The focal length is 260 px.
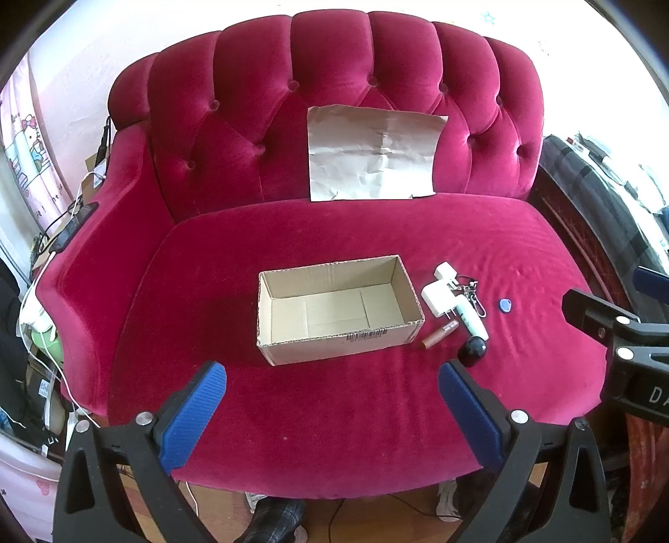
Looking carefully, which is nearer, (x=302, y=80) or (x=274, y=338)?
(x=274, y=338)

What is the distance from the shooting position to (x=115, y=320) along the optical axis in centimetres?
38.1

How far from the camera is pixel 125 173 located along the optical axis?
0.42m

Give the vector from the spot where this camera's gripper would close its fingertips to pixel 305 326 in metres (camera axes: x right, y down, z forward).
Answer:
(-0.035, 0.021, 0.253)

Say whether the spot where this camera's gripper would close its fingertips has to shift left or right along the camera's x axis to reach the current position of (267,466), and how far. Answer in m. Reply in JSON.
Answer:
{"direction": "left", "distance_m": 0.082}

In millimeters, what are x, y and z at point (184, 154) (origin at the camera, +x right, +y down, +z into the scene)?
(-357, -333, 494)

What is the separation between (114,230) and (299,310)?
0.43 m

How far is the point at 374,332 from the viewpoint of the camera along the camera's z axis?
30.6cm

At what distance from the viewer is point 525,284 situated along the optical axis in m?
0.41

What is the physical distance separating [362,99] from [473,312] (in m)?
0.49

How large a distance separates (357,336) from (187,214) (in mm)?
580

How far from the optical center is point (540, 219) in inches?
20.52

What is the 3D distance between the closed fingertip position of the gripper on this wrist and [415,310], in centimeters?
23.2

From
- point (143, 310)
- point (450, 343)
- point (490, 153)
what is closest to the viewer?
point (450, 343)

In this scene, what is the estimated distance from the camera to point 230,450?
28.2 centimetres

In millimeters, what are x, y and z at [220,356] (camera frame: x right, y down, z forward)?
(-167, 102, 359)

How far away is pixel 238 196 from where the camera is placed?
0.59 m

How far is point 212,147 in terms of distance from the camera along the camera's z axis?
495 mm

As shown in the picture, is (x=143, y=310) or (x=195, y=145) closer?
(x=143, y=310)

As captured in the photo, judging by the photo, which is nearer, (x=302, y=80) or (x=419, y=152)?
(x=302, y=80)

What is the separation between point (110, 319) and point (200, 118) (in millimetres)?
486

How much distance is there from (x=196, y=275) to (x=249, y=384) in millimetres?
251

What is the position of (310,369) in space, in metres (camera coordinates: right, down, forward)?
(-0.026, 0.112, 0.347)

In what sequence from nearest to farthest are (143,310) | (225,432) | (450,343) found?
(225,432) < (450,343) < (143,310)

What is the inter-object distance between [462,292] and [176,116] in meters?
0.73

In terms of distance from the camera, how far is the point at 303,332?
1.232ft

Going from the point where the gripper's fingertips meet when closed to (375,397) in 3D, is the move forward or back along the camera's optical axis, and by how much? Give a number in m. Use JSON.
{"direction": "forward", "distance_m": 0.191}
